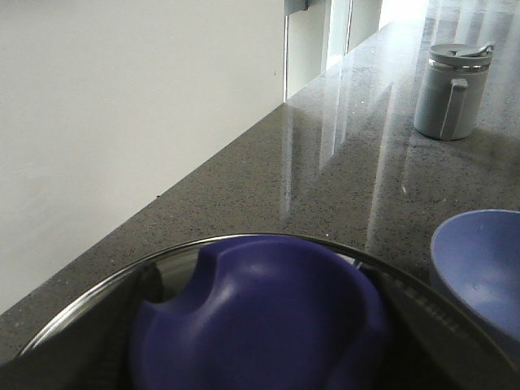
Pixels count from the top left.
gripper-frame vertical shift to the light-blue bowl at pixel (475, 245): down 11.1 centimetres
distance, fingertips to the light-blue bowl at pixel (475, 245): 31.3 centimetres
